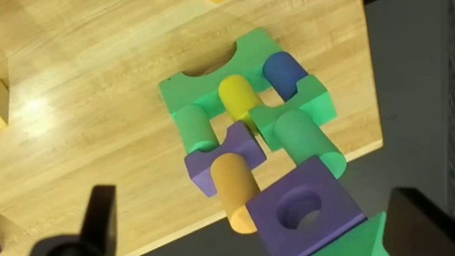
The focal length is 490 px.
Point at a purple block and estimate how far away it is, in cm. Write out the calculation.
Pixel: (306, 191)
Edge pixels: (261, 238), (341, 186)
Span in pixels = sqrt((341 - 261)**2 + (238 - 186)**2) = 95 px
Actual span ~ 7.5 cm
Distance = focal length * actual span / span in pixels = 490 * 7.5 / 95 = 38.7 cm
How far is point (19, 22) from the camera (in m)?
0.564
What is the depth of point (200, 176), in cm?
50.8
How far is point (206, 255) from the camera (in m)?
2.405
